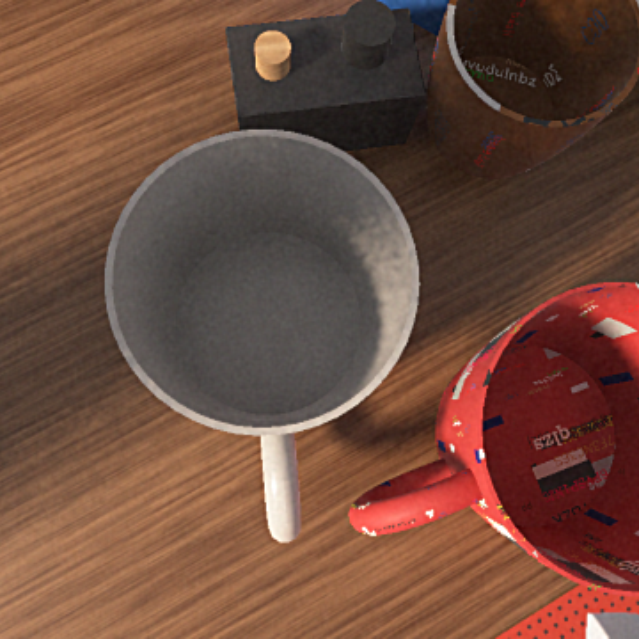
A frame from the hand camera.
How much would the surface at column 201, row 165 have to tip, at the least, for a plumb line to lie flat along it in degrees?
3
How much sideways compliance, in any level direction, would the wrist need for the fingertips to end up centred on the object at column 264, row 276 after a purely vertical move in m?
0.074
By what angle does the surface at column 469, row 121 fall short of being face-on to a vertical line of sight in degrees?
87
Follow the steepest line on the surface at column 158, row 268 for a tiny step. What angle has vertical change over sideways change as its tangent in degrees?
86
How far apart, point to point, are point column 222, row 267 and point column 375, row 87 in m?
0.089
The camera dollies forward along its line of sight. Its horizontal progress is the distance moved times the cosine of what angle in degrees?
80
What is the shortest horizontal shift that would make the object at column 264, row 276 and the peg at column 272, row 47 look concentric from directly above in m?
0.087
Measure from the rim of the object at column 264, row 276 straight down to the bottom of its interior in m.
0.077
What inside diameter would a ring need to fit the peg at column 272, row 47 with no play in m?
0.012
